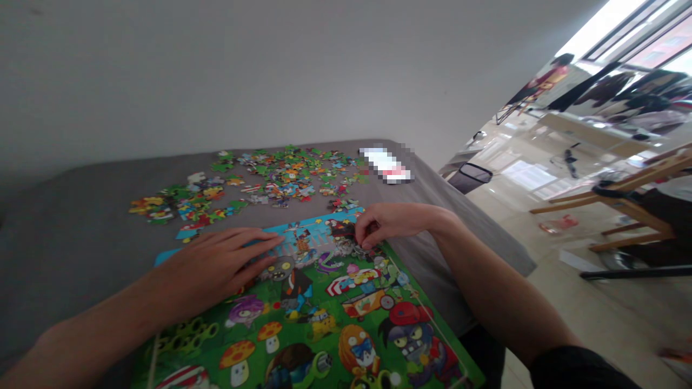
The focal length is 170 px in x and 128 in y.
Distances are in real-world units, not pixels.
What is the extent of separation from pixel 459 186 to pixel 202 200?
1.420 m

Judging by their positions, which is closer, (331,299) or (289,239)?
(331,299)

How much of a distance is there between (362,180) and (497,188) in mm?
4744

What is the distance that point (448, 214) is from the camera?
21.0 cm

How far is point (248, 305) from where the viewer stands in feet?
0.645

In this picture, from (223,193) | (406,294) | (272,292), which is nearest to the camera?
(272,292)

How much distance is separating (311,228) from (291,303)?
0.413ft

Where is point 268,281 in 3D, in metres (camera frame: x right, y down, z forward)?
(-0.104, 0.144, 0.218)

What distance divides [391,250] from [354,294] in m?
0.095

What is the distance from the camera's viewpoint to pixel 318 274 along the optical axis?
23.3 cm

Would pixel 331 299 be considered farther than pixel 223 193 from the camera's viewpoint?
No

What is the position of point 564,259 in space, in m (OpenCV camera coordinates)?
(1.303, 0.520, 1.059)

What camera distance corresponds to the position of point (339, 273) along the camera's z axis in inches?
9.33

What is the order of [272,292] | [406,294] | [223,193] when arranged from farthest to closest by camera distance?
[223,193], [406,294], [272,292]

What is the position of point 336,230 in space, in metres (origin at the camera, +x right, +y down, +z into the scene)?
(-0.025, 0.078, 0.286)

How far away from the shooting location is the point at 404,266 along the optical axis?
0.855ft

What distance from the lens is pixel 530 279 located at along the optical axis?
889mm

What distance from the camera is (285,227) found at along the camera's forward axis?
27.5 cm

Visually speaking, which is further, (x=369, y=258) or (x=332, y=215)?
(x=332, y=215)

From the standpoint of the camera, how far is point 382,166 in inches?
16.81

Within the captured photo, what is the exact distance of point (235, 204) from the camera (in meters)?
0.284

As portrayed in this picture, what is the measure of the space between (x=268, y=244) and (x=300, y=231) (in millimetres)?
55

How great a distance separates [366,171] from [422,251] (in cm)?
26.9
